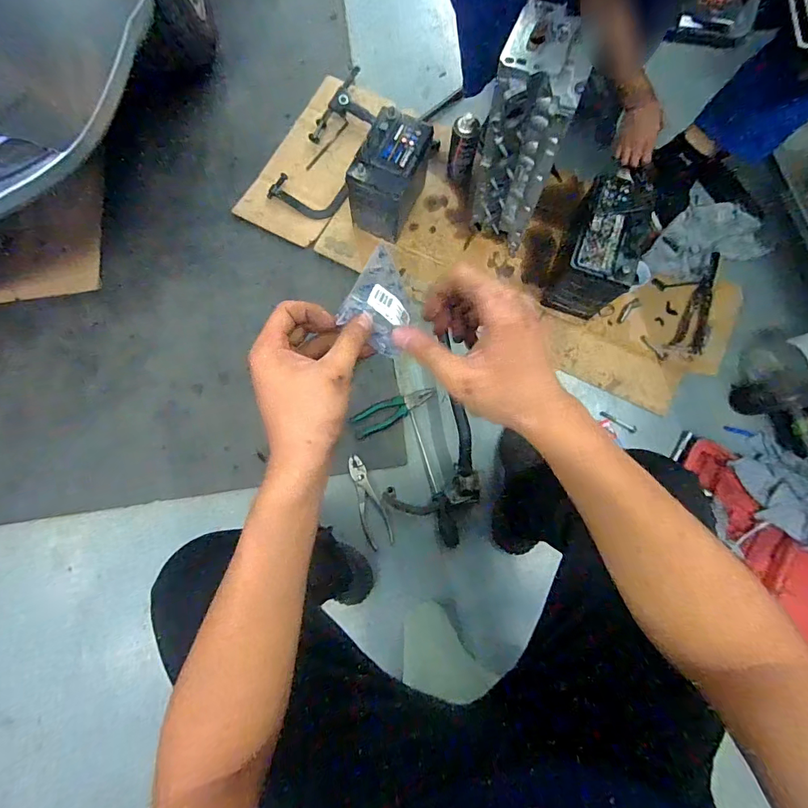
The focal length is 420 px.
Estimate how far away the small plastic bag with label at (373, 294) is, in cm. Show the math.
Edges: (385, 247), (337, 326)
Physical size across the view ≈ 8.0 cm
Size in pixels = √((385 - 337)² + (326 - 247)²) = 92 px
Depth = focal length × physical size / size in pixels = 420 × 8.0 / 92 = 36.5 cm
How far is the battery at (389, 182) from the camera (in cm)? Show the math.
Edges: (417, 117), (360, 230)
Physical size across the view ≈ 29.2 cm
Size in pixels = √((417 - 360)² + (230 - 117)²) = 127 px
Depth = focal length × physical size / size in pixels = 420 × 29.2 / 127 = 96.6 cm
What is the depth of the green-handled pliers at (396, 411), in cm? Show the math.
Edges: (352, 428), (434, 392)
Physical size across the view ≈ 20.0 cm
Size in pixels = √((434 - 352)² + (428 - 392)²) = 90 px
Depth = focal length × physical size / size in pixels = 420 × 20.0 / 90 = 93.3 cm
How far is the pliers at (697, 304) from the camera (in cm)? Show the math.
Edges: (719, 253), (676, 348)
Physical size across the view ≈ 24.5 cm
Size in pixels = √((719 - 676)² + (348 - 253)²) = 104 px
Depth = focal length × physical size / size in pixels = 420 × 24.5 / 104 = 98.9 cm
